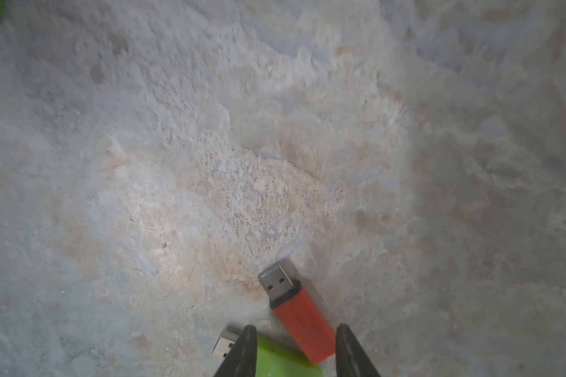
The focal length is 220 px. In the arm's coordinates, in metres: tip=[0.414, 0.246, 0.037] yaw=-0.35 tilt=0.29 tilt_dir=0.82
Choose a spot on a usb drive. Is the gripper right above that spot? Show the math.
Usb drive: at (301, 320)
Going straight down, the gripper lands at: (294, 319)
Error right in the picture ≈ 0.004 m
Error up in the picture ≈ -0.001 m
Picture right, in the arm's axes = (cos(yaw), sin(yaw)) = (cos(-0.35), sin(-0.35)) = (0.939, -0.343)
Picture up, in the arm's axes = (-sin(yaw), cos(yaw)) = (0.343, 0.939)
Move = error right × picture right + error up × picture up = 0.004 × (0.939, -0.343) + (-0.001) × (0.343, 0.939) = (0.003, -0.002) m
New position = tip + move = (0.414, 0.246) + (0.003, -0.002) = (0.417, 0.244) m
Distance to move = √(0.003² + (-0.002)²) = 0.004 m
Lined up (within 0.02 m)? 0.004 < 0.02, so yes
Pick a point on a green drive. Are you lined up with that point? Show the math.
Green drive: at (286, 369)
Going straight down, the gripper lands at: (294, 319)
Error right in the picture ≈ -0.004 m
Error up in the picture ≈ -0.028 m
Picture right, in the arm's axes = (cos(yaw), sin(yaw)) = (cos(-0.35), sin(-0.35)) = (0.939, -0.343)
Picture up, in the arm's axes = (-sin(yaw), cos(yaw)) = (0.343, 0.939)
Move = error right × picture right + error up × picture up = -0.004 × (0.939, -0.343) + (-0.028) × (0.343, 0.939) = (-0.013, -0.025) m
New position = tip + move = (0.414, 0.246) + (-0.013, -0.025) = (0.401, 0.221) m
Distance to move = √((-0.013)² + (-0.025)²) = 0.028 m
Lined up (within 0.02 m)? 0.028 ≥ 0.02, so no
